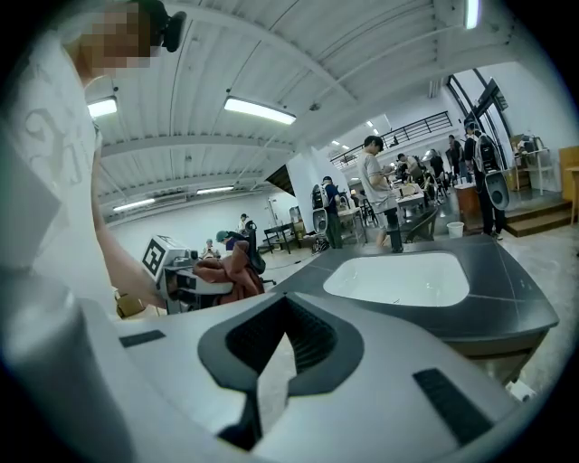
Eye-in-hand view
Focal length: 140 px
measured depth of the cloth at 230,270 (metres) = 0.186
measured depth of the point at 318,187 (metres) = 2.402
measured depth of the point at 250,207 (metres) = 5.196
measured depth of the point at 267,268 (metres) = 3.206
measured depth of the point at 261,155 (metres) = 3.509
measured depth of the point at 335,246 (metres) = 2.516
